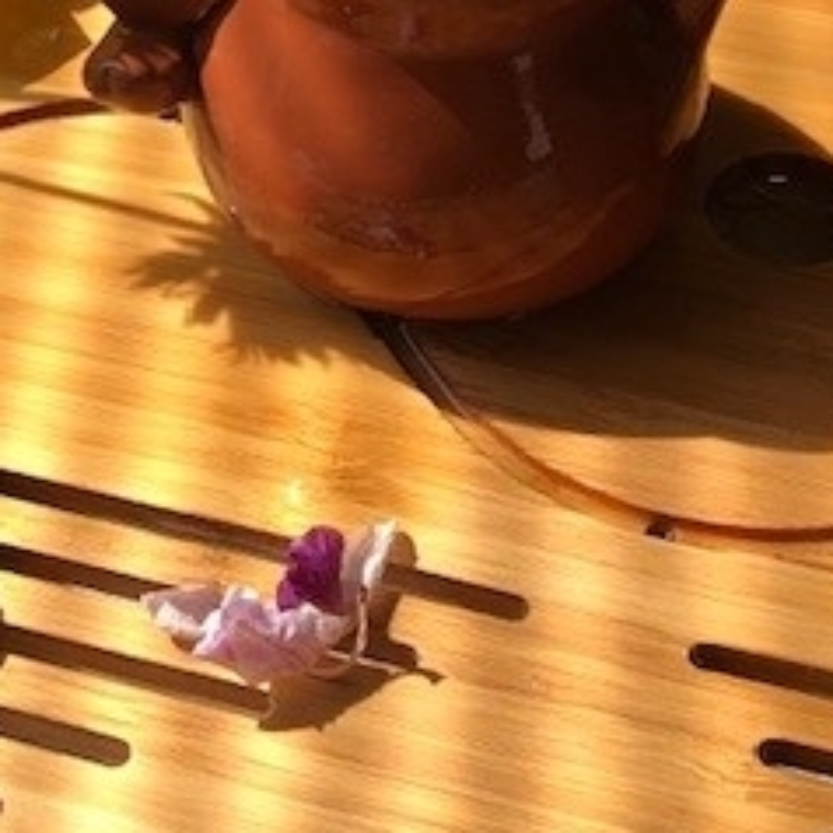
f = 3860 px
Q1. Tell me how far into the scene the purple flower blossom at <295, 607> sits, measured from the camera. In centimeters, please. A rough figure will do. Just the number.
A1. 35

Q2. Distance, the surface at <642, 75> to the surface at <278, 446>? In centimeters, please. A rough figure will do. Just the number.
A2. 5

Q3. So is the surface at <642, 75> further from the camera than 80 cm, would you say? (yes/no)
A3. no

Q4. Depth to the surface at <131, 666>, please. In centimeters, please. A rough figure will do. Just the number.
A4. 35

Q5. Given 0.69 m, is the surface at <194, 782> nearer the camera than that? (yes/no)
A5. yes

